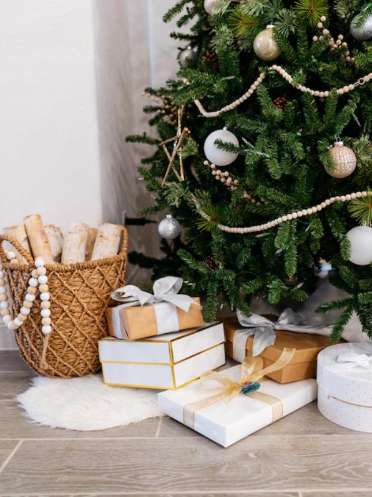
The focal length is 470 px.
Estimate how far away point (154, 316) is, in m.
1.148
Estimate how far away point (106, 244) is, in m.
1.297
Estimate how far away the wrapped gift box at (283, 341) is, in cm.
117.3
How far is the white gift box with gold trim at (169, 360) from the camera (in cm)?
114.6
